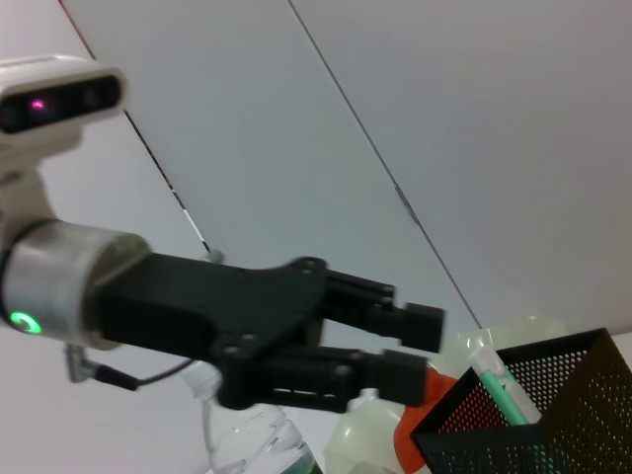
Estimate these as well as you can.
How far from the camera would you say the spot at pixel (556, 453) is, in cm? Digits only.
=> 22.7
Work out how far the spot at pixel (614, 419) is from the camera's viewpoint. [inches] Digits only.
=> 10.0
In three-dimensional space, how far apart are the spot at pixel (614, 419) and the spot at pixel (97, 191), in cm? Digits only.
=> 81.2
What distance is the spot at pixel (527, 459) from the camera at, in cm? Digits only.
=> 23.5
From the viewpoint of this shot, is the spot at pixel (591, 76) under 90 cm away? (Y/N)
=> Y
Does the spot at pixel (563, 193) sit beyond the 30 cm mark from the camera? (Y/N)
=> Y
